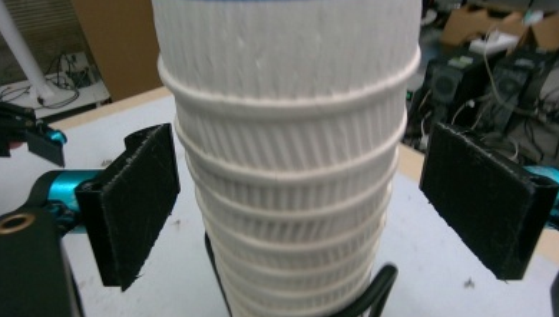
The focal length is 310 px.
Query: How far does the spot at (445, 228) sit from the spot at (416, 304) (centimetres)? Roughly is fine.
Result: 9 centimetres.
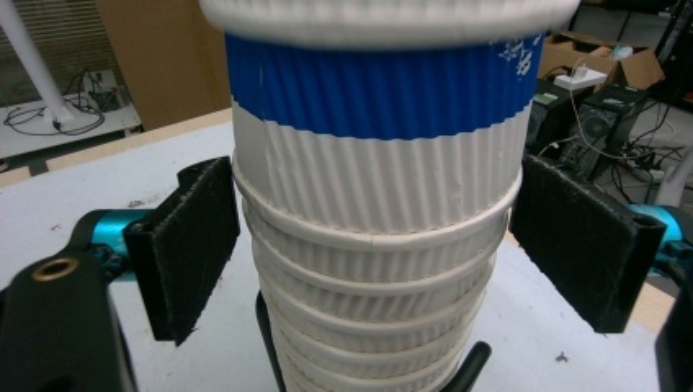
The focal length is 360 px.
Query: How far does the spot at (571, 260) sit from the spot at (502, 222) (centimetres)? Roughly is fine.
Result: 2 centimetres.
